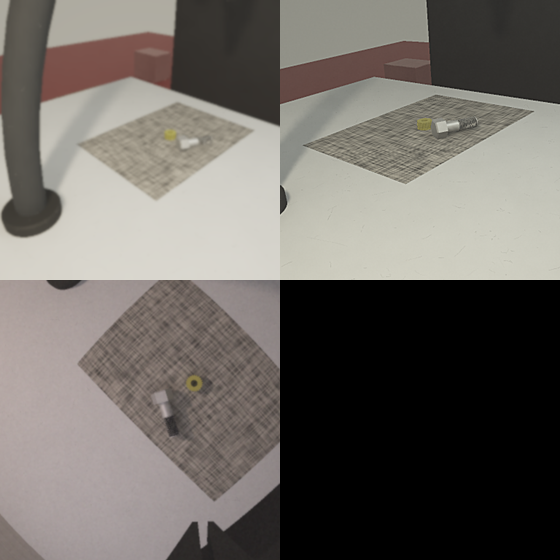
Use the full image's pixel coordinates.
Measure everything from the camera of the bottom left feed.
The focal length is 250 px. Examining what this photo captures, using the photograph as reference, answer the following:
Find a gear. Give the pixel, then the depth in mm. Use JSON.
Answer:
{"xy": [198, 383], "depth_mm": 395}

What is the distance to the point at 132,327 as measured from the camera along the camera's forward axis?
0.42m

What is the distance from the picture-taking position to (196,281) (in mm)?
386

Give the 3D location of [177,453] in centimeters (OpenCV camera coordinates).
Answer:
(6.6, 5.9, 43.2)

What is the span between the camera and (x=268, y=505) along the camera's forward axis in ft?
2.56

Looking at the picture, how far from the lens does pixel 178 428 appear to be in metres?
0.43

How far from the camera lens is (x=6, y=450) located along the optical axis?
1.675ft

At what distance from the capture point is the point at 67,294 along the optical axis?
0.44 meters

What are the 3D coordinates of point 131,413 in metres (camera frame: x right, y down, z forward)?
(-0.015, -0.012, 0.439)

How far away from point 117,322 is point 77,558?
1.704 feet

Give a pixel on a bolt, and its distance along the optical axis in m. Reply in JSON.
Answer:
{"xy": [166, 410], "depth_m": 0.401}

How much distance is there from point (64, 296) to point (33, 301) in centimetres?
7.8

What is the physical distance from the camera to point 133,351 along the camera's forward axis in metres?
0.42

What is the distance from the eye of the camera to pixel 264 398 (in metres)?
0.39
